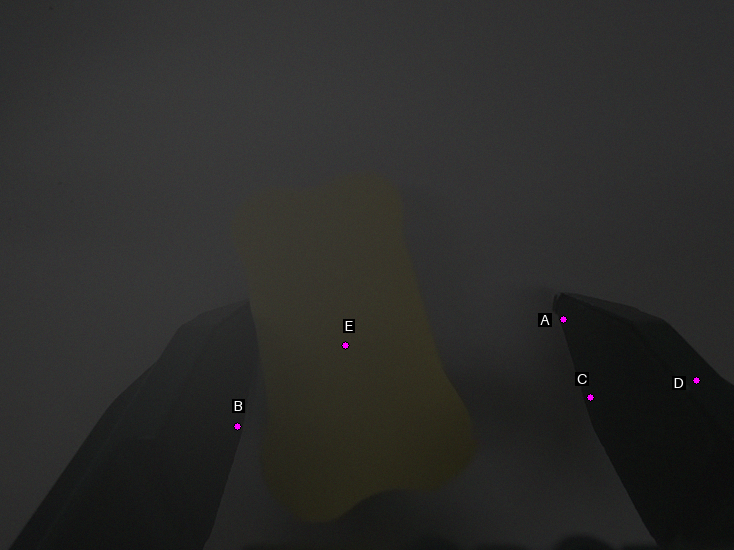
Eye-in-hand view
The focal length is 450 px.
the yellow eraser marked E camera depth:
8.7 cm
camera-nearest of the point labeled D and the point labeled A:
the point labeled D
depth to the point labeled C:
8.6 cm
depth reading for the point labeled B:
8.1 cm
